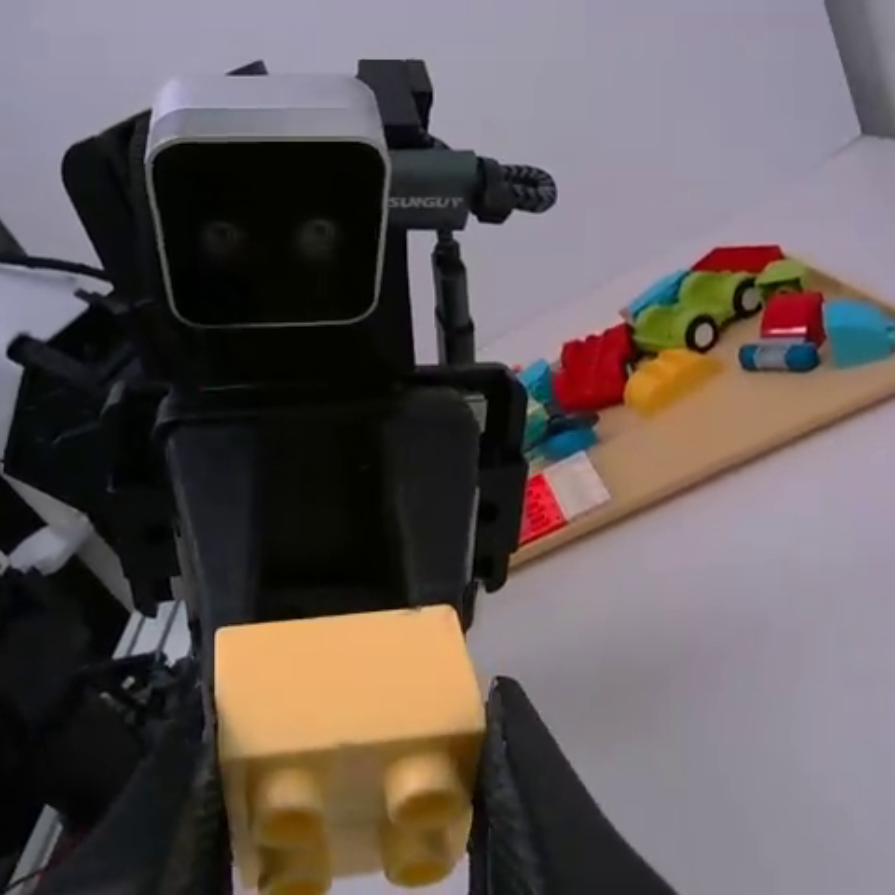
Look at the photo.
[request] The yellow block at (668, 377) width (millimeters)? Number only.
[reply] 36
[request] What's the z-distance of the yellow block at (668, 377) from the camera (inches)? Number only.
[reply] 20.4
